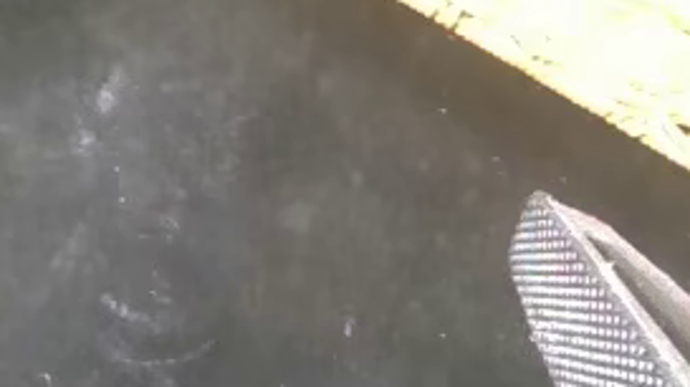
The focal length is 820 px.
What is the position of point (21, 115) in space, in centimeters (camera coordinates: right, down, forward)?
(-11.5, -2.9, 28.0)

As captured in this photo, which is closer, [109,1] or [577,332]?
[577,332]

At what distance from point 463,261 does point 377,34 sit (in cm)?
8.4

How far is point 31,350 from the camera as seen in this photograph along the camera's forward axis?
254mm

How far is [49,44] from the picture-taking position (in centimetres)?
29.0

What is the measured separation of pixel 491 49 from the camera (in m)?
0.297

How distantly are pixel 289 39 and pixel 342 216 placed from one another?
0.067 metres

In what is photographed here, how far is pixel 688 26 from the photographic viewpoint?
23.3 cm

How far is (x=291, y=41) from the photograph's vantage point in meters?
0.296

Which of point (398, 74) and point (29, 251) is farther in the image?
point (398, 74)

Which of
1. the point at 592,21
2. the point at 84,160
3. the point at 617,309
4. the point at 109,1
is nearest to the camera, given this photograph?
the point at 617,309

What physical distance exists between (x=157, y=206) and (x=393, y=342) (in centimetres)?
8.9

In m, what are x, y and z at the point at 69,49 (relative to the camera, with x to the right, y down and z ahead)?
(-0.100, -0.053, 0.290)

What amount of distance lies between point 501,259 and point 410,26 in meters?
0.086

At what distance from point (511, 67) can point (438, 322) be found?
0.297ft

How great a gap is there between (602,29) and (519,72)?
0.146 feet

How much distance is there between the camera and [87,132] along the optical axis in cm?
28.0

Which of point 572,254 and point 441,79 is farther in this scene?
point 441,79

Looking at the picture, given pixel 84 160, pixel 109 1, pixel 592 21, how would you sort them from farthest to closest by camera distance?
pixel 109 1
pixel 84 160
pixel 592 21

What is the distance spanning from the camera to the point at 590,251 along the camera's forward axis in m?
0.123

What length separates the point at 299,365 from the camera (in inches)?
10.27

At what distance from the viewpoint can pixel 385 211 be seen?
0.279m

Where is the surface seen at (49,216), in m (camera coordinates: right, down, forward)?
(-0.101, 0.007, 0.269)
